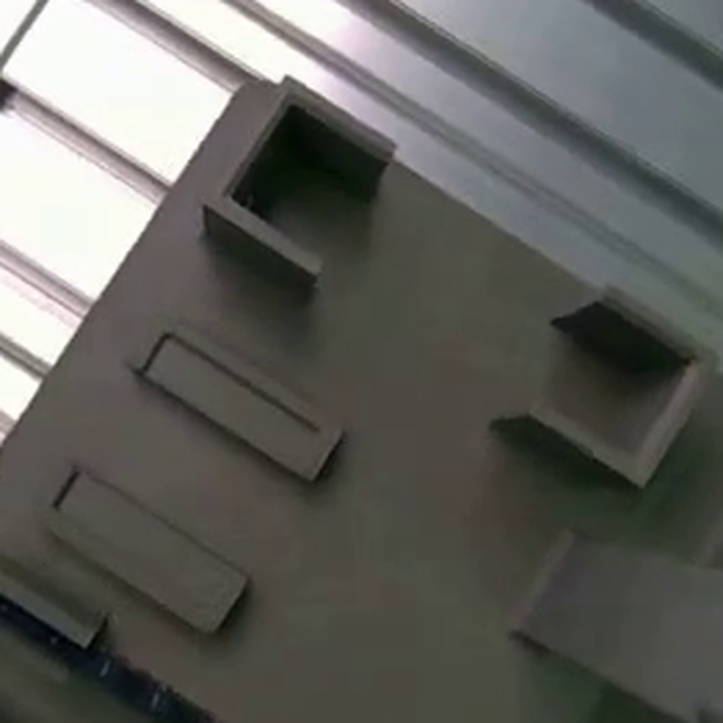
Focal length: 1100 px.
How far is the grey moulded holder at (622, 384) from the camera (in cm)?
27.1
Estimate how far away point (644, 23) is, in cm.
31.4
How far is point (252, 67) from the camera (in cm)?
30.9
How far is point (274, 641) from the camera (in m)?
0.295
